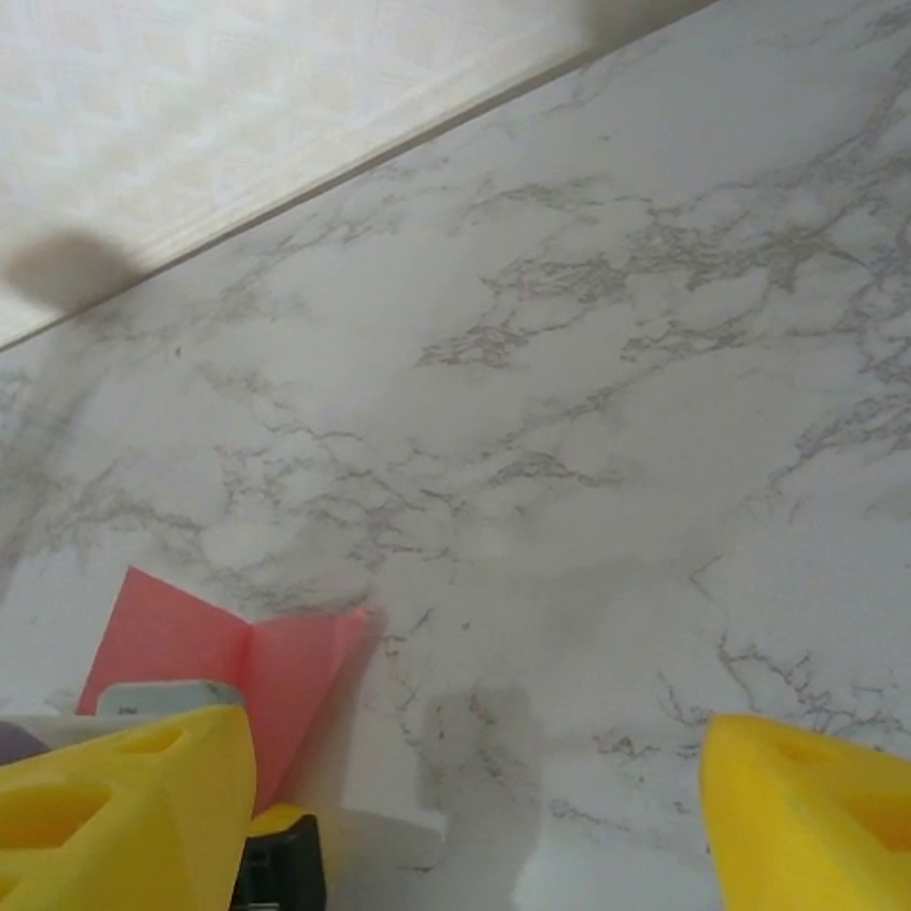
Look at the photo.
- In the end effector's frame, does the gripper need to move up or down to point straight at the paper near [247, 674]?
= down
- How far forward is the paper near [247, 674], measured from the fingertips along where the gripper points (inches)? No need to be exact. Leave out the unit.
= 9
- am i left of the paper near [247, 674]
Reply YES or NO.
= NO
